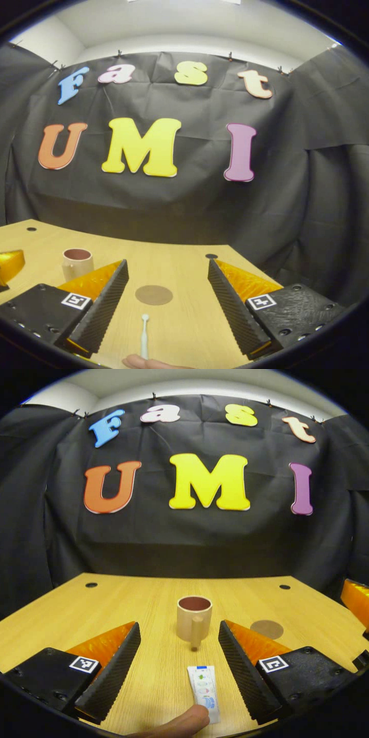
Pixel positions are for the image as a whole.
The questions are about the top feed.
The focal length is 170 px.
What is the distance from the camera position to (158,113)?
0.75 metres

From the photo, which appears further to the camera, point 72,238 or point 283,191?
point 283,191

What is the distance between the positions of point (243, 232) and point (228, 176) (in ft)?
1.14

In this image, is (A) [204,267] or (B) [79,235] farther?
(B) [79,235]

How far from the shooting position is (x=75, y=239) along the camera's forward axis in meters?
0.58

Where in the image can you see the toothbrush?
(144, 336)

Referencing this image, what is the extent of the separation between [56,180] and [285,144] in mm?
1238

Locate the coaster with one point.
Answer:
(153,294)

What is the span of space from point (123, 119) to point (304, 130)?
993 mm

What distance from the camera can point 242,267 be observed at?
535 mm

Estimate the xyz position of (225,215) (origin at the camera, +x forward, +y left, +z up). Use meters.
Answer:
(0.766, -0.200, -0.167)

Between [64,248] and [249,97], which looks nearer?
[64,248]

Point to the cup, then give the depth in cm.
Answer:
(77,263), 27.5 cm

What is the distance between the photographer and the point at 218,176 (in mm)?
730

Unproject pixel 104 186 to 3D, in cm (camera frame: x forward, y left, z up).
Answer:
(70.4, 37.4, -0.5)

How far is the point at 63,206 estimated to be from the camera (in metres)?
0.67

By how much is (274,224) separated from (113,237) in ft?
2.74

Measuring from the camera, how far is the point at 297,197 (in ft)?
2.35

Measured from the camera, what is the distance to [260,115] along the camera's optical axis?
28.30 inches

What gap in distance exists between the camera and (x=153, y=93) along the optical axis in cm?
75.6
